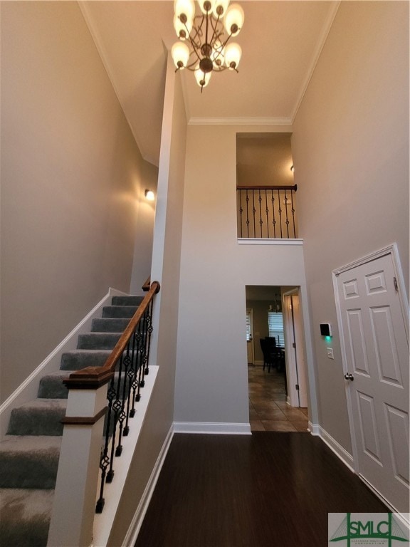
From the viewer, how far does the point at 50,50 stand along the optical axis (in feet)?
6.64

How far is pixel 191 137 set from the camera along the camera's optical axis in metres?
4.02

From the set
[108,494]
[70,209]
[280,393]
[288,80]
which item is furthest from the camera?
[280,393]

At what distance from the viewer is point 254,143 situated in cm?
458

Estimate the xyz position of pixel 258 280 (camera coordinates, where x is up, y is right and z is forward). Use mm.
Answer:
(-109, 858, 3445)

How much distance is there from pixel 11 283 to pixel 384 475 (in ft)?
11.3

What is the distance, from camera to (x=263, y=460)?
2.36 metres

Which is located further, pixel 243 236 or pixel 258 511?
pixel 243 236

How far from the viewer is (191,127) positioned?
4.06 metres

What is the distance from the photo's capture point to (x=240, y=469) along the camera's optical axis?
221 cm

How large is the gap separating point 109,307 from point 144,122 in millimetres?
3421

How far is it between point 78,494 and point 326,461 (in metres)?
2.61

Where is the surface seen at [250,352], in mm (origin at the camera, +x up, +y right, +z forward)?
(-3351, 1939, 8992)

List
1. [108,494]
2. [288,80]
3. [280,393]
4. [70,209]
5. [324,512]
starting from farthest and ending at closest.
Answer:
[280,393]
[288,80]
[70,209]
[324,512]
[108,494]

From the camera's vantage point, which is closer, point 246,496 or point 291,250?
point 246,496

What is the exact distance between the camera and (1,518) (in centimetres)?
112

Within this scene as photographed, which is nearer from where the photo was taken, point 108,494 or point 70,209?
point 108,494

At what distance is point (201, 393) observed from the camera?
121 inches

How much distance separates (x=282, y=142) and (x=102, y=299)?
15.4ft

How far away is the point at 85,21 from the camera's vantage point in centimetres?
254

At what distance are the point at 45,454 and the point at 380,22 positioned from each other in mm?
4341

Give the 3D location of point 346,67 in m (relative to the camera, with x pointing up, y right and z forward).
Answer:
(2.32, 1.59, 2.40)

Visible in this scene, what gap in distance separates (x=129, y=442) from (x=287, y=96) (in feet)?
16.7
